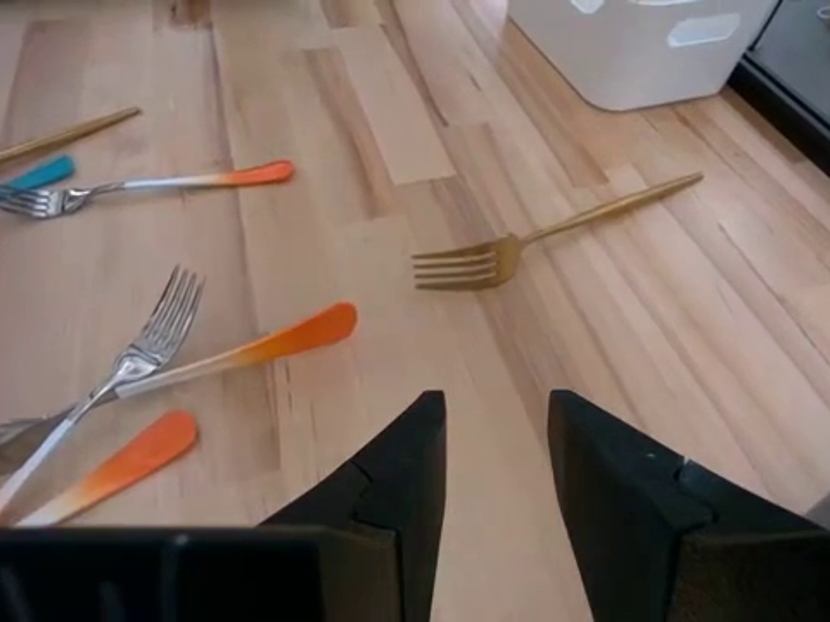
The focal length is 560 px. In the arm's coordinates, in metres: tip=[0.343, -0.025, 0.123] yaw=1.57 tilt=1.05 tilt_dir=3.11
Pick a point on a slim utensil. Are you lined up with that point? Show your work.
Slim utensil: at (469, 268)
Spot straight below the gripper: (461, 587)
Gap right in the picture ~ 0.005 m
Gap up in the picture ~ 0.155 m
Picture right, in the arm's axes = (cos(yaw), sin(yaw)) = (cos(1.57), sin(1.57)) = (0.001, 1.000)
Picture up, in the arm's axes = (-sin(yaw), cos(yaw)) = (-1.000, 0.001)
Move = gap right * picture right + gap up * picture up = 0.005 * (0.001, 1.000) + 0.155 * (-1.000, 0.001) = (-0.155, 0.005) m
New position = tip + move = (0.343, -0.025) + (-0.155, 0.005) = (0.188, -0.020) m
Distance to move = sqrt((-0.155)**2 + 0.005**2) = 0.155 m
Lined up (within 0.02 m)? 0.155 >= 0.02, so no
